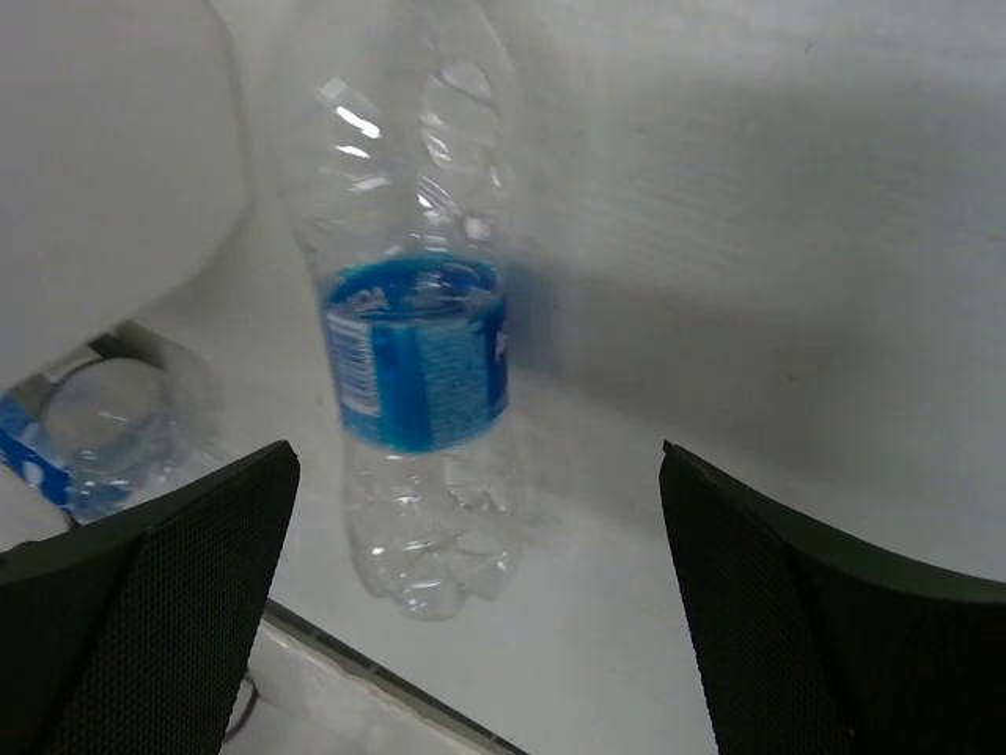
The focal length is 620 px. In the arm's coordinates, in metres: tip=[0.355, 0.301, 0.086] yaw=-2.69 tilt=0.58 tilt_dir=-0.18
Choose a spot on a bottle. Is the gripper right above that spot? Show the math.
Bottle: pixel (396, 90)
Where the gripper would land: (589, 334)
Error right in the image ≈ -0.068 m
Error up in the image ≈ 0.070 m
Image right, in the arm's axes = (cos(yaw), sin(yaw)) = (cos(-2.69), sin(-2.69)) = (-0.900, -0.436)
Image up, in the arm's axes = (-sin(yaw), cos(yaw)) = (0.436, -0.900)
Move = error right · image right + error up · image up = -0.068 · (-0.900, -0.436) + 0.070 · (0.436, -0.900) = (0.092, -0.033) m
New position = tip + move = (0.355, 0.301) + (0.092, -0.033) = (0.447, 0.268) m
Length of the move = √(0.092² + (-0.033)²) = 0.098 m
Lined up (within 0.02 m)? 0.098 ≥ 0.02, so no
